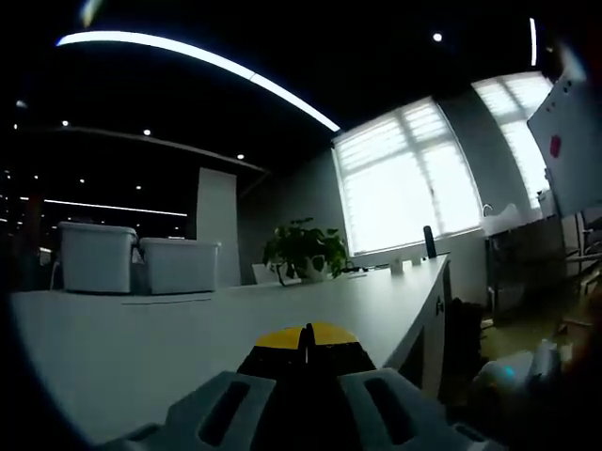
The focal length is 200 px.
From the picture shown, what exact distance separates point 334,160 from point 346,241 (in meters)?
1.15

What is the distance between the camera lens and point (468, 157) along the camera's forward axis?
154.4cm

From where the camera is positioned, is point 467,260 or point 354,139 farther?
point 354,139

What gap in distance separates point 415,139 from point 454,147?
517mm

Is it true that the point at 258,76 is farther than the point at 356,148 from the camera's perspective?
No

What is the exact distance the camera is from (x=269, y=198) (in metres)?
3.47

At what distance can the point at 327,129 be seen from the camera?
2680mm

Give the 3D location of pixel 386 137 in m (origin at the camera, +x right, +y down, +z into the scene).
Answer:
(1.023, -1.121, 2.222)

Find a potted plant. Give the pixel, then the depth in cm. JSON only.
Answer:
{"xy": [304, 250], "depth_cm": 90.1}

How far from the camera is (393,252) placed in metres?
1.96

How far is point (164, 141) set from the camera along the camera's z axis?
210.4 centimetres

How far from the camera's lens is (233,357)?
0.482 feet

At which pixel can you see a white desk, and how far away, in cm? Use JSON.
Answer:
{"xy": [187, 318], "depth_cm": 29.2}

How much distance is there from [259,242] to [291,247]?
8.865 feet

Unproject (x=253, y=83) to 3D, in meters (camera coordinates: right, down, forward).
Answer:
(-0.525, -1.393, 1.523)

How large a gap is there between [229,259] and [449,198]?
2.96 m

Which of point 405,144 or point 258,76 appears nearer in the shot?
point 258,76

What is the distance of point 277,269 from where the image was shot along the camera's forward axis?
905 mm

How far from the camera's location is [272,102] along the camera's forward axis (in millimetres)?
2225
